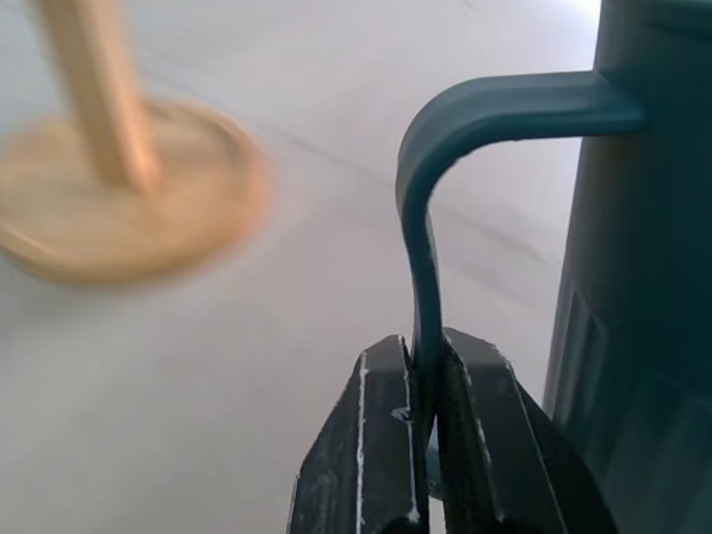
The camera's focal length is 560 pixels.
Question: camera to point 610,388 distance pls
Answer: 8 centimeters

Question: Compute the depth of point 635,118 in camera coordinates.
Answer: 7 centimeters

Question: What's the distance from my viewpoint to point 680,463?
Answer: 8 centimeters

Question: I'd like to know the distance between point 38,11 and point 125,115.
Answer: 5 centimeters

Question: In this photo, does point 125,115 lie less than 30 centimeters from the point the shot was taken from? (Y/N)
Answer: Y

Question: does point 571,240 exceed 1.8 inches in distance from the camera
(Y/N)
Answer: Y

